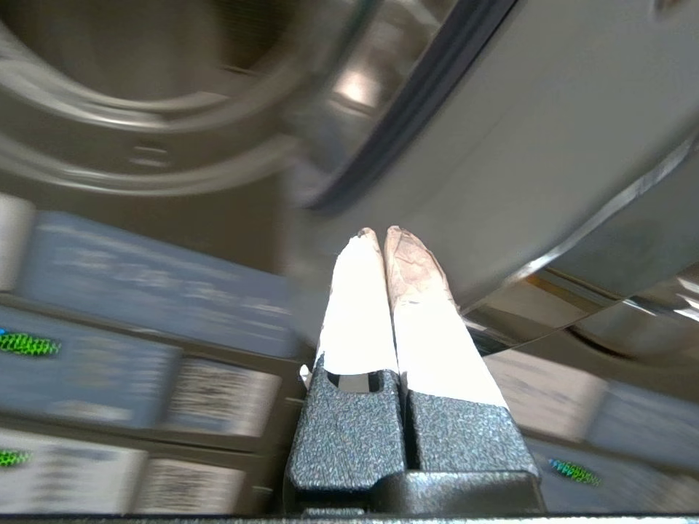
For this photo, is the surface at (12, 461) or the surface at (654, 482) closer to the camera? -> The surface at (12, 461)
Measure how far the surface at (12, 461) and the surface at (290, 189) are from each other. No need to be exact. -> Around 0.42 meters
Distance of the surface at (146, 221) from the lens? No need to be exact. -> Around 0.48 meters
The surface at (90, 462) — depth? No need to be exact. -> Around 0.53 meters
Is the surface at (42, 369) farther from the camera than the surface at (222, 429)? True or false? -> False
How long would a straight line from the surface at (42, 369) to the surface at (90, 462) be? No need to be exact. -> Around 0.13 meters
